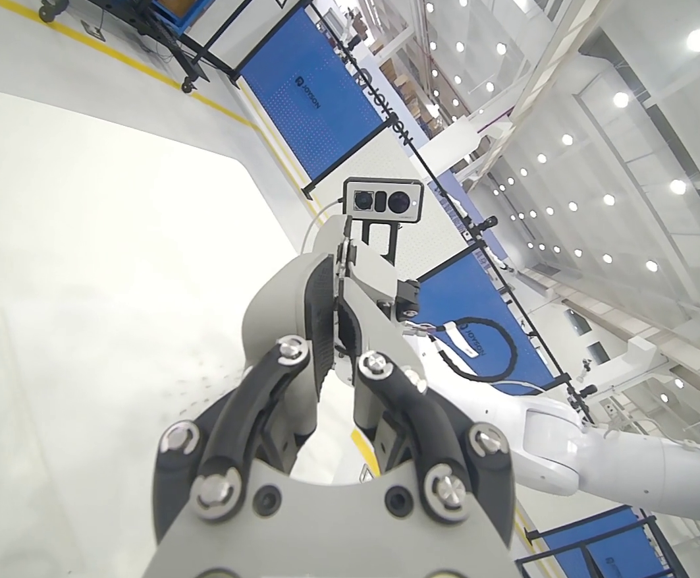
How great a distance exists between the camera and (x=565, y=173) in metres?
5.927

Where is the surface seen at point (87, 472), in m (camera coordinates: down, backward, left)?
(0.135, -0.213, 0.192)

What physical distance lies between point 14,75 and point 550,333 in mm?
7390

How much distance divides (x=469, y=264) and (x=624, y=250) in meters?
4.697

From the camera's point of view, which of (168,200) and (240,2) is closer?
(168,200)

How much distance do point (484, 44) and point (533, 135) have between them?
1.953m

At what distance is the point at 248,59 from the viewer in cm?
307.3

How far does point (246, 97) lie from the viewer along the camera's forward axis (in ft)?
10.513

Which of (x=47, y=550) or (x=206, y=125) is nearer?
(x=47, y=550)

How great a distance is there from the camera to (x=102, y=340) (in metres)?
0.266

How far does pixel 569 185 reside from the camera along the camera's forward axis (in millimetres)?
5963

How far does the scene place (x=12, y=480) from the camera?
0.176m

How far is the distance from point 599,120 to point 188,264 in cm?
691.6

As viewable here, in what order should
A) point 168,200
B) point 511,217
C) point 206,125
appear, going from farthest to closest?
point 511,217
point 206,125
point 168,200

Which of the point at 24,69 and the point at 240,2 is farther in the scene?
the point at 240,2

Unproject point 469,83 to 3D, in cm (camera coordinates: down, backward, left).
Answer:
(-412.7, -618.6, -241.3)

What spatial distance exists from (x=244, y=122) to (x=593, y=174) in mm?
5885

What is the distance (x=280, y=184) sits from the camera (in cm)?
283.5

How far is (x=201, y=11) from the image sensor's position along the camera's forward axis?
7.679ft

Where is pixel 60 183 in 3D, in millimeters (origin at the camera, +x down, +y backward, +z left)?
(-108, -297, 298)

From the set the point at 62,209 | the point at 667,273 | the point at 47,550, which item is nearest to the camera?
the point at 47,550

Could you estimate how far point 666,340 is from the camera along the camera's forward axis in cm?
518.2

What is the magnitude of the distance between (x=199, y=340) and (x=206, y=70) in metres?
3.226
